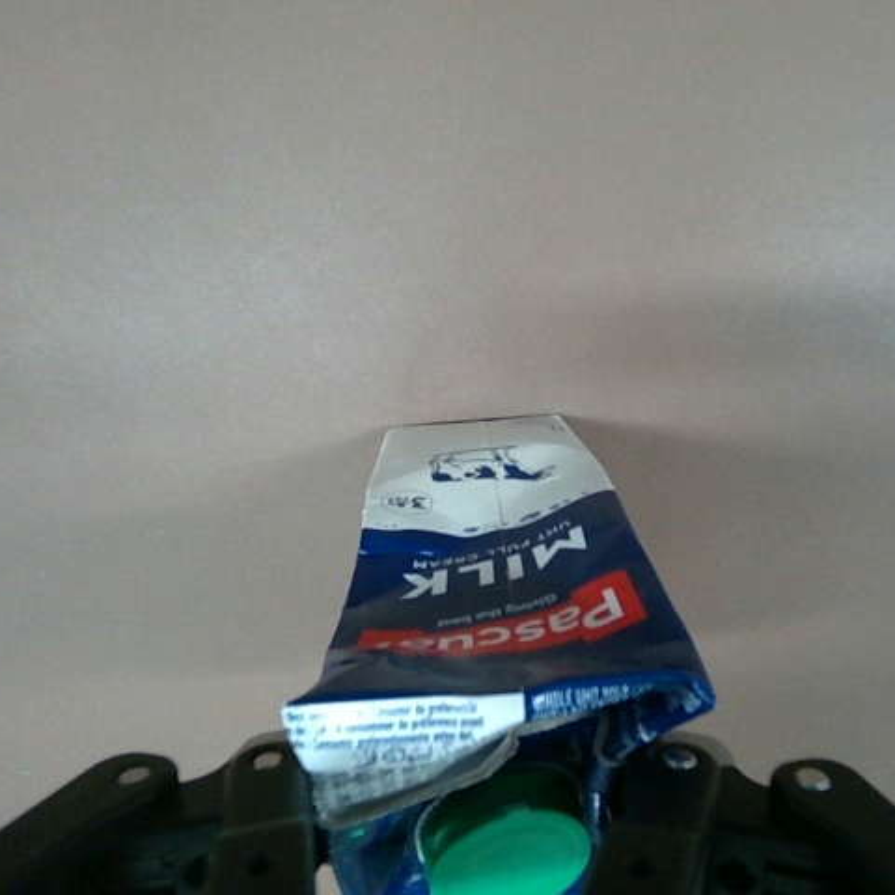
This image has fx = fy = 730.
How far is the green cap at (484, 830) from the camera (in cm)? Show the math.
Actual size ≈ 2.8 cm
Edges: (418, 830), (586, 830)
Size in pixels = 586 − 418 = 168 px
Depth = focal length × actual size / size in pixels = 730 × 2.8 / 168 = 12.2 cm
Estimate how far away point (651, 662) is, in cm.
11.6
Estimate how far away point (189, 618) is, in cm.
31.6
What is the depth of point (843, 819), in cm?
9.8
